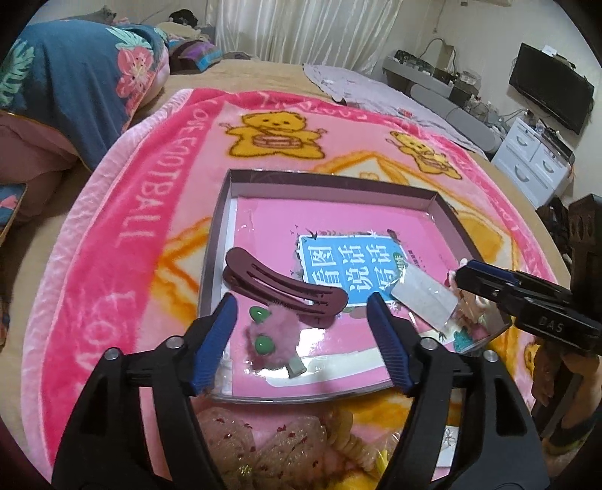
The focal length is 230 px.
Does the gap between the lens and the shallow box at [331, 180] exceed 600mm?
No
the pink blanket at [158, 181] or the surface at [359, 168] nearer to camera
Of the pink blanket at [158, 181] and the surface at [359, 168], the shallower in depth is the pink blanket at [158, 181].
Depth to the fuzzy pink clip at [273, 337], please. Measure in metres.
The fuzzy pink clip at [273, 337] appears at a camera distance of 0.139m.
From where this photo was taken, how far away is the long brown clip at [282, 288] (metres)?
In camera coordinates, the long brown clip at [282, 288] has a depth of 0.188m.
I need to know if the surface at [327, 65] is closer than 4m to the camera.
Yes
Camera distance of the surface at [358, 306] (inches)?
From the viewpoint of this photo, the surface at [358, 306] is 7.8in away.
